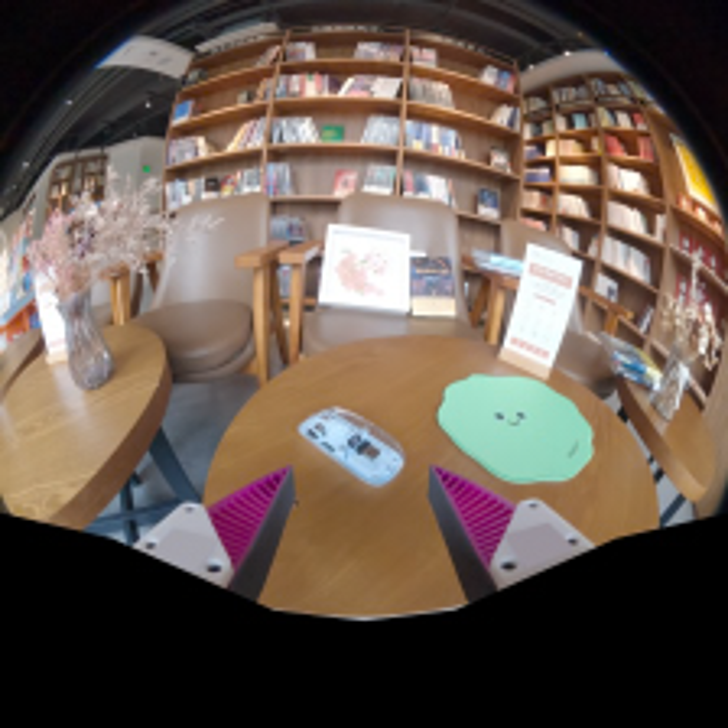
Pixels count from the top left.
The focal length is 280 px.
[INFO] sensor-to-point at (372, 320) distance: 845 millimeters
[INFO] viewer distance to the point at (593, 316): 2031 millimeters
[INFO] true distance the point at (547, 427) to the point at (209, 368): 727 millimeters
